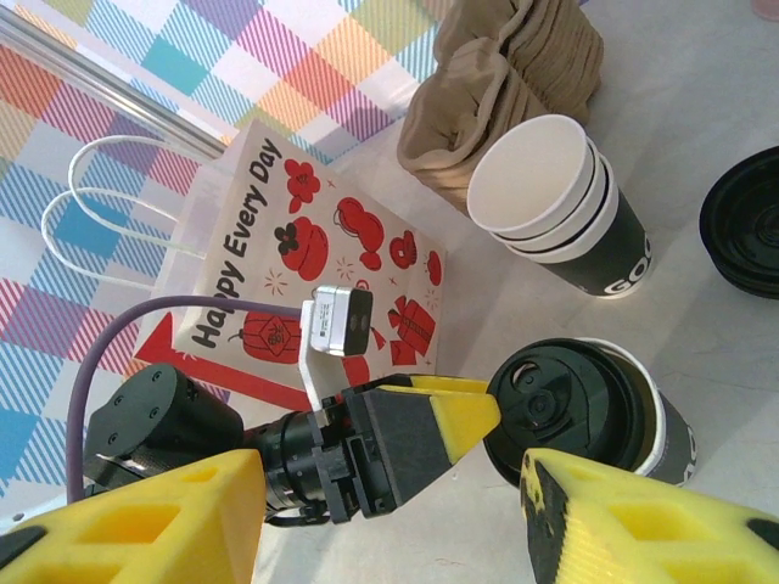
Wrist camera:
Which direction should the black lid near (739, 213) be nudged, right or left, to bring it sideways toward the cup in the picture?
Left
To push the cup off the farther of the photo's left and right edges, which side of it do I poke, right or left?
Right
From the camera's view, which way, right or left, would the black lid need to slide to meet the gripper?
Left
